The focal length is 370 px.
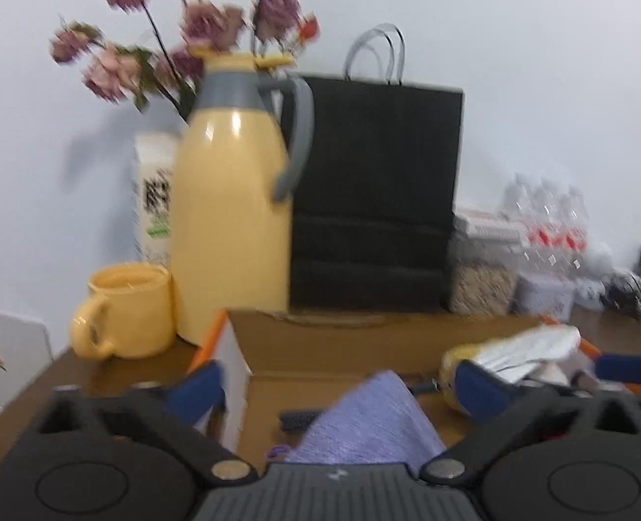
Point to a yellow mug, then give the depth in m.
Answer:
(124,311), 0.326 m

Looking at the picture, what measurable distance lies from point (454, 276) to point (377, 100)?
0.907ft

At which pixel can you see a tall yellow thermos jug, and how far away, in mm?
(232,200), 348 mm

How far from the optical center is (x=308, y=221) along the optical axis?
501 millimetres

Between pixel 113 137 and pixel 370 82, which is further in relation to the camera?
pixel 113 137

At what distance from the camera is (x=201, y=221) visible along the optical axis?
351 mm

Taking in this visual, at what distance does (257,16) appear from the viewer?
36.3cm

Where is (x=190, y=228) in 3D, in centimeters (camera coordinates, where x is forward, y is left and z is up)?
(35.6, 13.3, 3.3)

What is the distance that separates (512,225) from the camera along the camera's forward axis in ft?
1.506

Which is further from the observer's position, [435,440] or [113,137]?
[113,137]

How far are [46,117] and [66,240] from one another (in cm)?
26.4

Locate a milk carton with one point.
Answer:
[153, 200]

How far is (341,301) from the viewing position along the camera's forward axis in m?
0.522

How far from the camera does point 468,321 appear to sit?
32.8cm

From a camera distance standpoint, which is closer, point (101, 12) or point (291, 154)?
point (291, 154)

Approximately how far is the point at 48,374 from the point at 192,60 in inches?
14.68

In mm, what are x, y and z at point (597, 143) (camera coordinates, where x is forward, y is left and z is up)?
(559, -558, 246)

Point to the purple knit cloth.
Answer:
[371, 429]

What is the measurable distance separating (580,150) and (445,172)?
366mm

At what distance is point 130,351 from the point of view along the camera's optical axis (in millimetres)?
340

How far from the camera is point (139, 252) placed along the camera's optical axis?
44.6 cm
